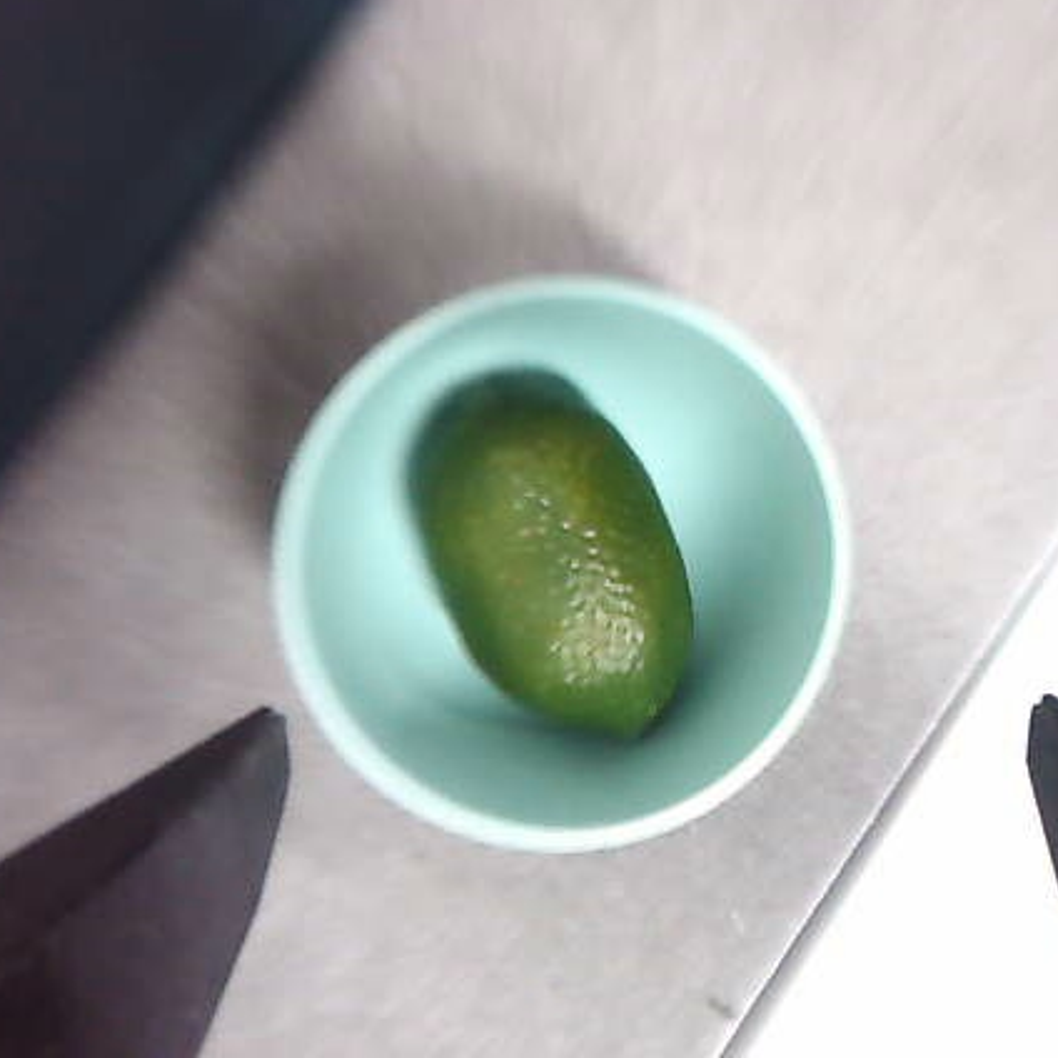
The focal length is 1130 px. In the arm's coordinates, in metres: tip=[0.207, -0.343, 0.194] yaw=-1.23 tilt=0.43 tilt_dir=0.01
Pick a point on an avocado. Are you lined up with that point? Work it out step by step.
Avocado: pixel (555, 570)
Spot straight below the gripper: (586, 624)
Gap right in the picture ≈ -0.006 m
Gap up in the picture ≈ 0.012 m
Picture right, in the arm's axes = (cos(yaw), sin(yaw)) = (cos(-1.23), sin(-1.23)) = (0.334, -0.942)
Picture up, in the arm's axes = (-sin(yaw), cos(yaw)) = (0.942, 0.334)
Move = gap right · picture right + gap up · picture up = -0.006 · (0.334, -0.942) + 0.012 · (0.942, 0.334) = (0.009, 0.010) m
Target = tip + move = (0.207, -0.343) + (0.009, 0.010) = (0.216, -0.333) m
Distance to move = √(0.009² + 0.010²) = 0.013 m
Lined up (within 0.02 m)? 0.013 < 0.02, so yes
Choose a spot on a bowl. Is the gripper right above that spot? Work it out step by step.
Bowl: pixel (732, 445)
Spot straight below the gripper: (586, 624)
Gap right in the picture ≈ 0.036 m
Gap up in the picture ≈ 0.039 m
Picture right, in the arm's axes = (cos(yaw), sin(yaw)) = (cos(-1.23), sin(-1.23)) = (0.334, -0.942)
Picture up, in the arm's axes = (-sin(yaw), cos(yaw)) = (0.942, 0.334)
Move = gap right · picture right + gap up · picture up = 0.036 · (0.334, -0.942) + 0.039 · (0.942, 0.334) = (0.049, -0.021) m
Target = tip + move = (0.207, -0.343) + (0.049, -0.021) = (0.256, -0.364) m
Distance to move = √(0.049² + (-0.021)²) = 0.053 m
Lined up (within 0.02 m)? 0.053 ≥ 0.02, so no
